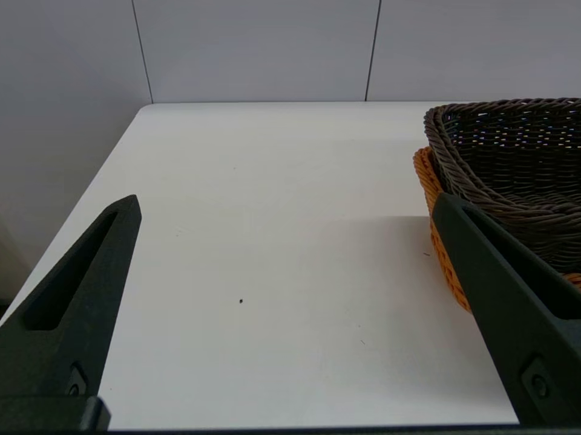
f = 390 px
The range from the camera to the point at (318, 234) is 44.0 cm.
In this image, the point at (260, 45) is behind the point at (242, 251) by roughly 24.1 cm.
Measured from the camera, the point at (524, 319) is 8.3 cm away.
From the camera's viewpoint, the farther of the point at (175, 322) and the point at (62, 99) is the point at (62, 99).
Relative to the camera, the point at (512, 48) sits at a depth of 68.8 cm.
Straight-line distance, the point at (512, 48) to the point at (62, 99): 80.1 cm.
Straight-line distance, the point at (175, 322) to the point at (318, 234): 18.2 cm.
